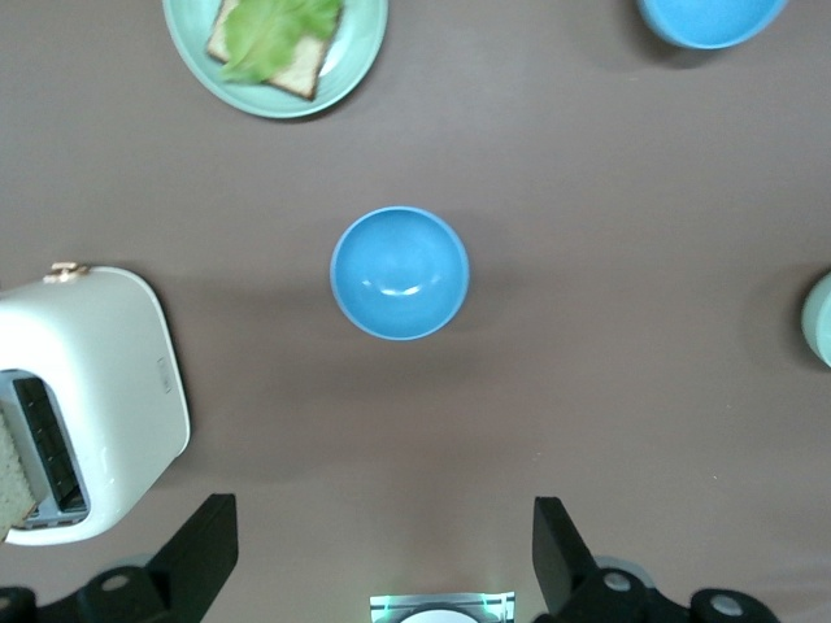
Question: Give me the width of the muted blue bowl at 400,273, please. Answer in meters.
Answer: About 0.136 m

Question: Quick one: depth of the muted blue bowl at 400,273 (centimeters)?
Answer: About 53.5 cm

